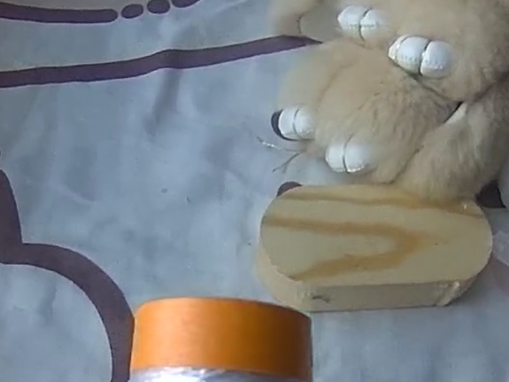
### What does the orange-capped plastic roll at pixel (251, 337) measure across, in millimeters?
Roughly 15 millimeters.

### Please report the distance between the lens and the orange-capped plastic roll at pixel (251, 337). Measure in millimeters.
Roughly 134 millimeters.

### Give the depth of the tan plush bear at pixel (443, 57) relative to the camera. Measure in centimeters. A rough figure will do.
Roughly 23 centimeters.

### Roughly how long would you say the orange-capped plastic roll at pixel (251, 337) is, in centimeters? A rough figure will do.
Roughly 4 centimeters.

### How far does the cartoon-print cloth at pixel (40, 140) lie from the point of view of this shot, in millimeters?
Roughly 292 millimeters.

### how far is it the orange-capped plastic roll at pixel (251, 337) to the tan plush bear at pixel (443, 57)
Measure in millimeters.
Roughly 161 millimeters.

